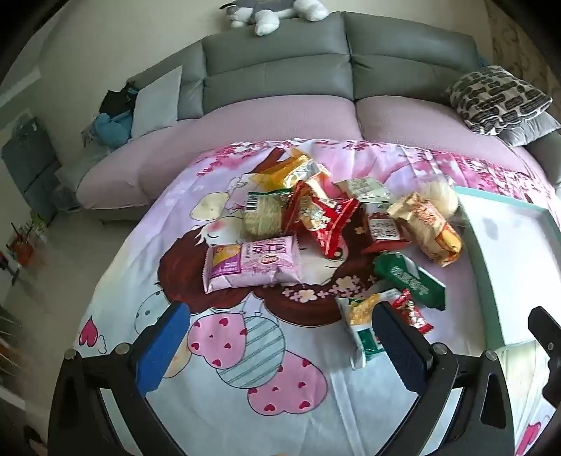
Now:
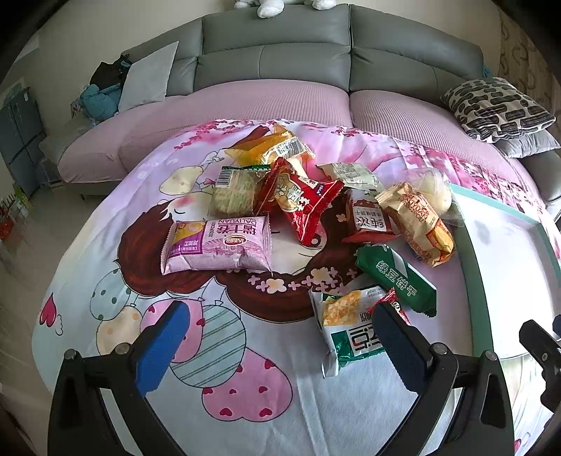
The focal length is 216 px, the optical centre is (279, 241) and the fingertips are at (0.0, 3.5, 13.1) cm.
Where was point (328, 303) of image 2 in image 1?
[352, 306]
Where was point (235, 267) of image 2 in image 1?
[270, 282]
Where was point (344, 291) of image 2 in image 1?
[366, 295]
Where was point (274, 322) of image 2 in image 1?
[308, 327]
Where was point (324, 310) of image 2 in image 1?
[350, 312]
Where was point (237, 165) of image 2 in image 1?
[262, 190]
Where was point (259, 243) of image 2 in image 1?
[291, 260]
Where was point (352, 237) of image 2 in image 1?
[369, 248]
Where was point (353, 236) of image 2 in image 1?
[371, 247]
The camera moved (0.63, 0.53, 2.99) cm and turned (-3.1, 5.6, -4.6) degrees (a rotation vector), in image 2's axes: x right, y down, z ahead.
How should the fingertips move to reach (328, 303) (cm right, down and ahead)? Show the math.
Match in image 1: (352, 306)
Lens distortion: small
With the camera's turn undone = (352, 306) rotated by (3.1, -5.6, 4.6) degrees = (324, 296)
Disparity in y = 296 - 303 = -7 px, too small to triangulate
Estimated depth ≈ 14.7 cm
Right of the camera ≈ 3.5 cm
Down from the camera ≈ 4.4 cm
Offset = (right, down, depth) - fingertips = (3.5, 4.4, 14.7) - (0.0, 3.5, 13.1) = (3.5, 0.9, 1.6) cm
Between the fingers? maybe
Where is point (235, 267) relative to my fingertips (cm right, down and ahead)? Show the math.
Match in image 1: (270, 282)
Lens distortion: too large to triangulate
Estimated depth ≈ 18.5 cm
Right of the camera ≈ -3.9 cm
Down from the camera ≈ 2.3 cm
Offset = (right, down, depth) - fingertips = (-3.9, 2.3, 18.5) - (0.0, 3.5, 13.1) = (-3.9, -1.2, 5.4) cm
Between the fingers? no
